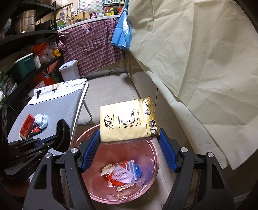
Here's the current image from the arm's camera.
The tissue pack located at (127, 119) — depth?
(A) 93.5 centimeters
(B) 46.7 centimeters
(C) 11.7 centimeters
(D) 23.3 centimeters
(C) 11.7 centimeters
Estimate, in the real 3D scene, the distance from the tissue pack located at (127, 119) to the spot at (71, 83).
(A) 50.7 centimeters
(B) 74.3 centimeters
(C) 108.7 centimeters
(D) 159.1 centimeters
(A) 50.7 centimeters
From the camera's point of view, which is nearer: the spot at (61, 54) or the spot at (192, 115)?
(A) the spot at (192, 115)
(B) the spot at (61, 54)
(A) the spot at (192, 115)
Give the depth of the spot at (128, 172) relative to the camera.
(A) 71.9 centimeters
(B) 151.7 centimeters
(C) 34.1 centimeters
(C) 34.1 centimeters
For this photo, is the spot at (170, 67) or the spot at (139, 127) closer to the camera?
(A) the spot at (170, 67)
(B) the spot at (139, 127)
(B) the spot at (139, 127)
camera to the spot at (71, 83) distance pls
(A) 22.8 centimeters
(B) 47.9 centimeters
(B) 47.9 centimeters
